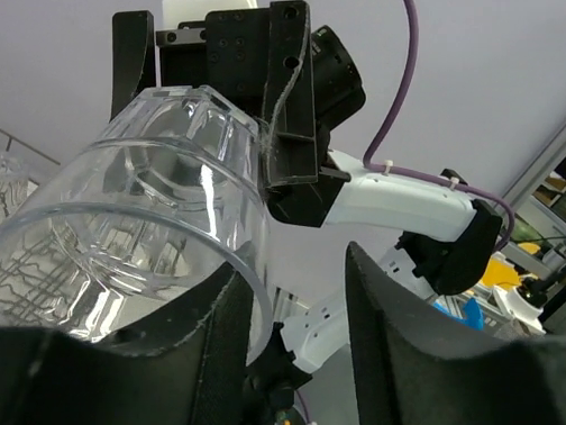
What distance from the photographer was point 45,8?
0.74 metres

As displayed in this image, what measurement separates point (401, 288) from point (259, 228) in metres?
0.05

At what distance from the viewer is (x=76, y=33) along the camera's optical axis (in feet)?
2.46

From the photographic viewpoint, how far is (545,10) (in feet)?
2.05

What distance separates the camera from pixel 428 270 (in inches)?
19.61

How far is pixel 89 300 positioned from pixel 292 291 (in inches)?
30.98

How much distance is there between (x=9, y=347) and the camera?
3.5 centimetres

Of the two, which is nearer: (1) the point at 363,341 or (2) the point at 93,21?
(1) the point at 363,341

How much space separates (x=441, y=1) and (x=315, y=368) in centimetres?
55.8

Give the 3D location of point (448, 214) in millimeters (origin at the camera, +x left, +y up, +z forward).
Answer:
(-174, -2, 453)

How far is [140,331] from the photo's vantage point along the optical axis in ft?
0.26

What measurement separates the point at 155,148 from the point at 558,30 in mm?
729

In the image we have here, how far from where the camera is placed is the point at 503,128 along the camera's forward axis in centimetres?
71.0

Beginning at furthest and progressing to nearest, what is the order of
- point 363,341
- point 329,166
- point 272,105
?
point 329,166 → point 272,105 → point 363,341

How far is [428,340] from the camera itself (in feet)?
0.23

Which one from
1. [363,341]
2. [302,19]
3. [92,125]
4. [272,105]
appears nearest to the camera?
[363,341]

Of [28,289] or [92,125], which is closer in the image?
[28,289]

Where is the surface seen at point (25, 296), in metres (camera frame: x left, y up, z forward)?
(0.078, -0.025, 0.136)

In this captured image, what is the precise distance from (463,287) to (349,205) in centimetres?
19.5

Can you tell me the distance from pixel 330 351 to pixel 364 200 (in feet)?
0.77

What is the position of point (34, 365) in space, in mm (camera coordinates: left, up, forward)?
(20, -12, 36)

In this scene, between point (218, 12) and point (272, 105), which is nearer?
point (272, 105)

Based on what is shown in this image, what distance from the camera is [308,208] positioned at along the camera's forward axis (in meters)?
0.37
